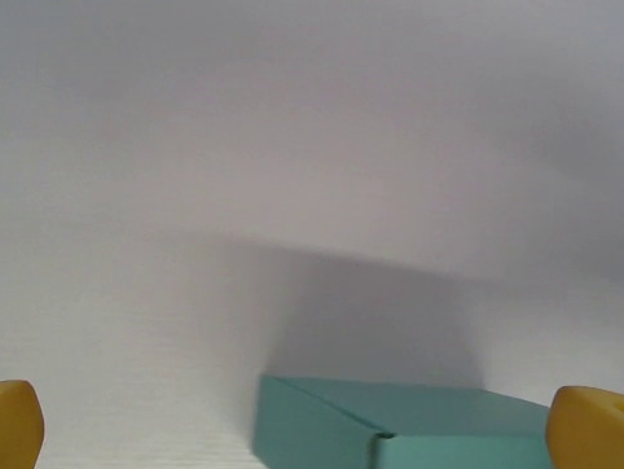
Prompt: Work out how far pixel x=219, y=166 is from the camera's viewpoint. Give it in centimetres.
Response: 25.0

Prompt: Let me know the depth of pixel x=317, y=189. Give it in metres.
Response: 0.276

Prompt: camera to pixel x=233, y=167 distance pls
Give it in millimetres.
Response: 253

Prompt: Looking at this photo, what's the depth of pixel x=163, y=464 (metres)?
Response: 0.232

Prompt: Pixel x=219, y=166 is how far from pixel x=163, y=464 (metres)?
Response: 0.142

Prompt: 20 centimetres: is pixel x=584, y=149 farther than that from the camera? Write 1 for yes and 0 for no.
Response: 1

